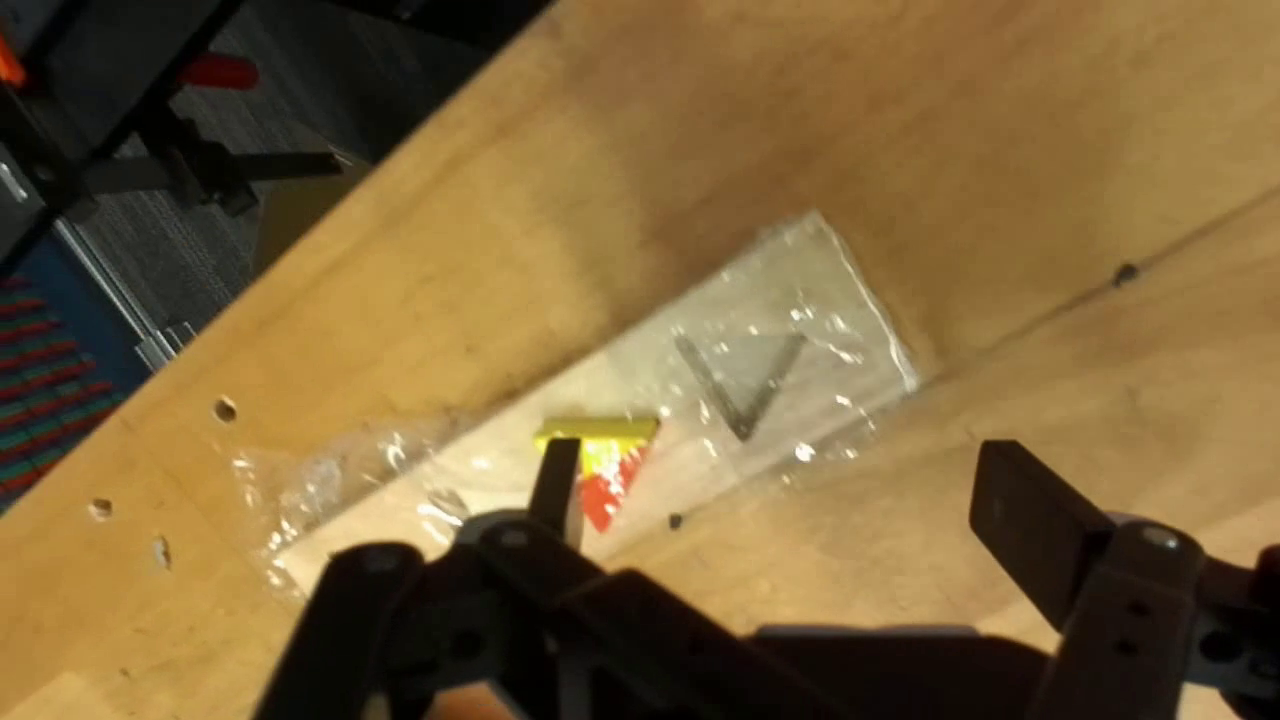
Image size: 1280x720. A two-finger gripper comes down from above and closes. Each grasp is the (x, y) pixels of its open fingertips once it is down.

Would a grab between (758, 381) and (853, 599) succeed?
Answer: No

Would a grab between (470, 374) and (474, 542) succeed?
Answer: Yes

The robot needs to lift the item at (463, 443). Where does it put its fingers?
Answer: [[558, 310], [688, 542]]

